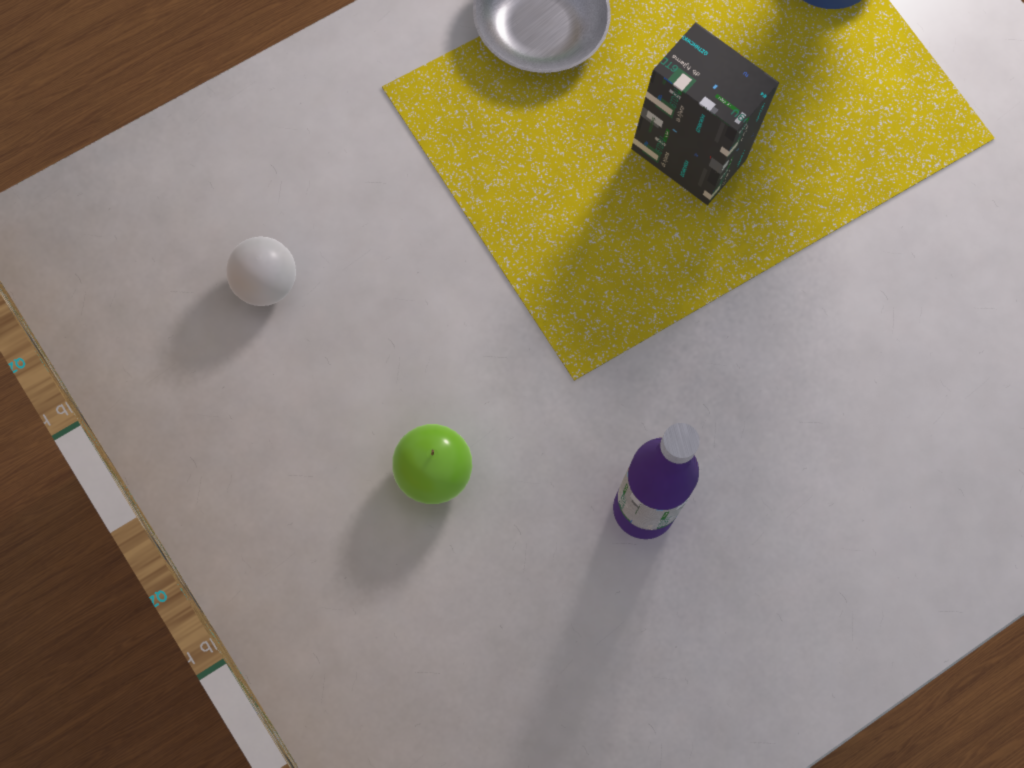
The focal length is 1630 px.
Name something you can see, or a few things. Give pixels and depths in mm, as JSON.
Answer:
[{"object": "bottle", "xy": [658, 483], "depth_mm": 1389}]

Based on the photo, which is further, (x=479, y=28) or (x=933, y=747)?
(x=933, y=747)

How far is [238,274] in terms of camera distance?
5.053 ft

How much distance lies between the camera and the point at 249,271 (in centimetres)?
153.6

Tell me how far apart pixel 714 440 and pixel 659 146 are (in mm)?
299

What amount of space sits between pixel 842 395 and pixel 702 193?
246 millimetres

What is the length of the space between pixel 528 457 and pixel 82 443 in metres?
0.55

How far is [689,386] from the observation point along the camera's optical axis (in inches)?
62.63

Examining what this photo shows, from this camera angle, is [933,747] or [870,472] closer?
[870,472]

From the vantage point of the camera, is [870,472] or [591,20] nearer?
[870,472]

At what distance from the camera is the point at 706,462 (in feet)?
5.14

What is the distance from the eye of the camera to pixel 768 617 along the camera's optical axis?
1.52 meters

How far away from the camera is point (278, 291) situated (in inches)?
61.04

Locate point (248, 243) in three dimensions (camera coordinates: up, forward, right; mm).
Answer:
(134, 1549, -251)

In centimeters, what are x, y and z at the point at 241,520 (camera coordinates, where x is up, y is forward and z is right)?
(-12.8, 152.4, -25.4)

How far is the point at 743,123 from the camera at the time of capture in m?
1.50

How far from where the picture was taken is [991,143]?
1693 mm

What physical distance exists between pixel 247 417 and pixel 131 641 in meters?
0.92
